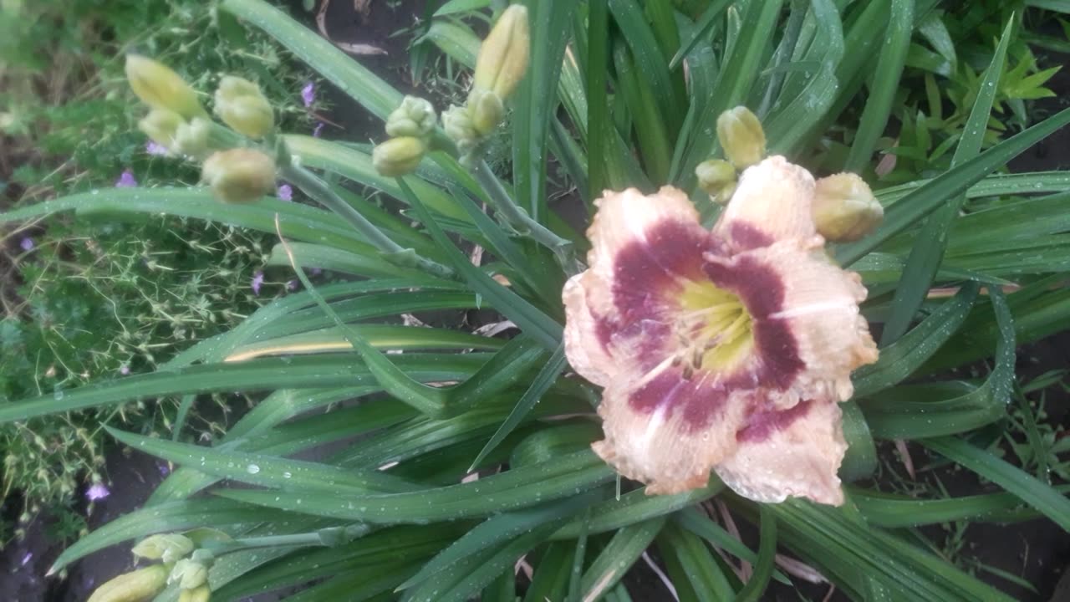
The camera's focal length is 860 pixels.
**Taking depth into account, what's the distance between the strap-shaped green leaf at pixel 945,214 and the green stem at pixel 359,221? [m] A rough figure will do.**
about 0.26 m

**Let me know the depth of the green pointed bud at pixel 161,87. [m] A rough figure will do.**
about 0.32 m

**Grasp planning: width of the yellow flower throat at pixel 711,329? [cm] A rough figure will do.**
about 4 cm

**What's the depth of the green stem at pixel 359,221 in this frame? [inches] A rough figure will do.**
about 14 in

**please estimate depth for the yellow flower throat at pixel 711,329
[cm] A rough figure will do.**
about 36 cm

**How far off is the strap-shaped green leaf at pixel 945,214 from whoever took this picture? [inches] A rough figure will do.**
about 16 in

